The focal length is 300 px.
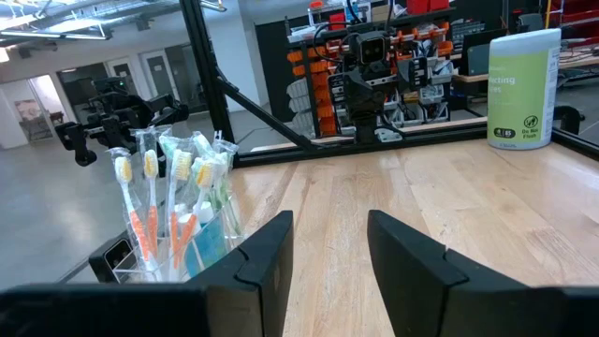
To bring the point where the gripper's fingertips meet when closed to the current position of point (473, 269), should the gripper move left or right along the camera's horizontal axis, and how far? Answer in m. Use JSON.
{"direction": "right", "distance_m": 0.026}

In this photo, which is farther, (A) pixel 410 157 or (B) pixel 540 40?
(A) pixel 410 157

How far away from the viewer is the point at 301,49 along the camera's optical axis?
97.45 inches

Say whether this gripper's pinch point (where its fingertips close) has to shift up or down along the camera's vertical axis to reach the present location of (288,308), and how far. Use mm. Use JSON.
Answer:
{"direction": "down", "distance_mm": 130}

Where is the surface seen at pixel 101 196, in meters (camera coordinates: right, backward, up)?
(-2.165, -3.261, -0.288)

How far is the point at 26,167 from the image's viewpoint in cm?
476.6

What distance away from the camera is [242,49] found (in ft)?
15.50

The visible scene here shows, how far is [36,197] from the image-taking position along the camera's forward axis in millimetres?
3627

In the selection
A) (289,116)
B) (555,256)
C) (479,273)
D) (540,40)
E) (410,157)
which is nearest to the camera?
(479,273)

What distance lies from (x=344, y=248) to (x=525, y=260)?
200mm

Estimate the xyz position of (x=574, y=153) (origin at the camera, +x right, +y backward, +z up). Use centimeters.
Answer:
(48.8, -53.4, 3.0)

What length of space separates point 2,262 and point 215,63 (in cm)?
271.1

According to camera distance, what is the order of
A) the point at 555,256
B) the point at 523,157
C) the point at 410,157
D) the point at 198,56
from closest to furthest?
the point at 555,256
the point at 523,157
the point at 410,157
the point at 198,56

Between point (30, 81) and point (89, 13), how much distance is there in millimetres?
1363

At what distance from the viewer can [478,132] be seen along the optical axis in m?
0.68

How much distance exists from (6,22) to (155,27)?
1863 millimetres

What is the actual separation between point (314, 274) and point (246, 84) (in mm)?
4849

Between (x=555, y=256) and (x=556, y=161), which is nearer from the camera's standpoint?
(x=555, y=256)

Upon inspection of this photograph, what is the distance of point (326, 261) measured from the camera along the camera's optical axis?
0.38m

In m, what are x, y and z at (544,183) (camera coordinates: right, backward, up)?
(0.375, -0.461, -0.021)

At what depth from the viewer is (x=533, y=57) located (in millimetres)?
519

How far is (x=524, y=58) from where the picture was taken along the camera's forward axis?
52.6cm

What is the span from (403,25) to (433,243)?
2291 millimetres

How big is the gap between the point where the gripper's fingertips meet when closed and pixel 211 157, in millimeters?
243

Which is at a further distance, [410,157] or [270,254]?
[410,157]

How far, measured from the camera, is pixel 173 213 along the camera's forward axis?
0.32 m

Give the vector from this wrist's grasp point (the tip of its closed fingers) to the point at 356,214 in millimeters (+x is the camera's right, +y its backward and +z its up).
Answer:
(77, -369, -53)
